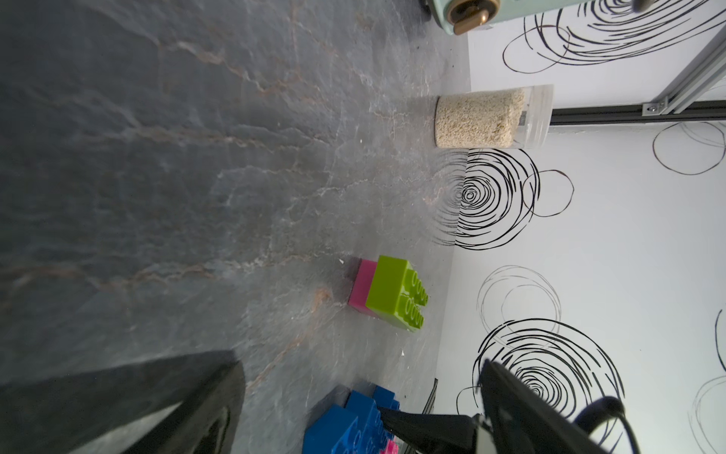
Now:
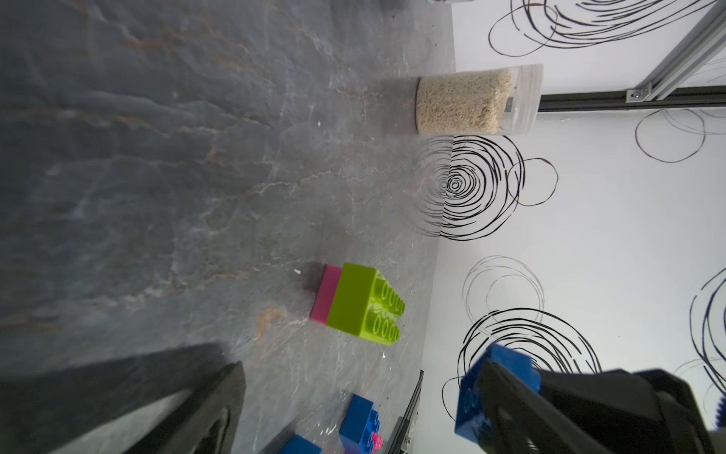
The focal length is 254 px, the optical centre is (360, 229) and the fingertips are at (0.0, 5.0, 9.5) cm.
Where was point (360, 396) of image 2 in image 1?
[382, 387]
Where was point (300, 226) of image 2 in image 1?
[345, 223]
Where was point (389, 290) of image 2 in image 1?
[417, 280]
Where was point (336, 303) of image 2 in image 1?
[373, 289]
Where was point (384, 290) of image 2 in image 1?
[413, 279]
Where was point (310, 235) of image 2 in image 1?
[351, 232]
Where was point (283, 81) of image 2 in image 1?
[339, 109]
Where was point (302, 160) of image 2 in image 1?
[349, 170]
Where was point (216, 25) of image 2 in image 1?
[302, 74]
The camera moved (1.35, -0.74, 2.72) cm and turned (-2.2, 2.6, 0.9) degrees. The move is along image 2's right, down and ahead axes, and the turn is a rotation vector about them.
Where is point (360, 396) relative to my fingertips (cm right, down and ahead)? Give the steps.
Match in image 1: (382, 387)
Lens distortion: small
Without the rotation = (382, 387) rotated by (2.2, -2.6, -0.9) degrees = (372, 373)
Parallax in y = 373 - 396 = -23 px
Pixels from centre = 373 - 229 = 144 px
Depth = (focal length * move down - pixels from centre * move ahead) / parallax = (254 * (-0.74) - 144 * 2.72) / (-23) = (-187.96 - 391.68) / (-23) = -579.64 / (-23) = 25.2 cm
Right of the camera ≈ 0.0 cm
Down from the camera ≈ 15.5 cm
From the fingertips = (right, down, depth) - fingertips = (0.0, 15.5, 25.2) - (0.0, 5.0, 9.5) = (0.0, 10.5, 15.7) cm
Between the fingers? no
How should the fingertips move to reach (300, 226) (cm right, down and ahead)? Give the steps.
Match in image 1: (345, 223)
Lens distortion: small
Without the rotation = (345, 223) rotated by (2.2, -2.6, -0.9) degrees = (333, 214)
Parallax in x = 333 - 300 = 33 px
Pixels from centre = 333 - 360 = -27 px
Depth = (focal length * move right - pixels from centre * move ahead) / parallax = (254 * 1.35 - (-27) * 2.72) / 33 = (342.9 - (-73.44)) / 33 = 416.34 / 33 = 12.6 cm
Right of the camera = (x - centre x) * depth / focal length = (300 - 360) * 12.6 / 254 = -3.0 cm
Down from the camera = (y - centre y) * depth / focal length = (226 - 229) * 12.6 / 254 = -0.1 cm
From the fingertips = (right, down, depth) - fingertips = (-3.0, -0.1, 12.6) - (0.0, 5.0, 9.5) = (-3.0, -5.1, 3.1) cm
Between the fingers? no
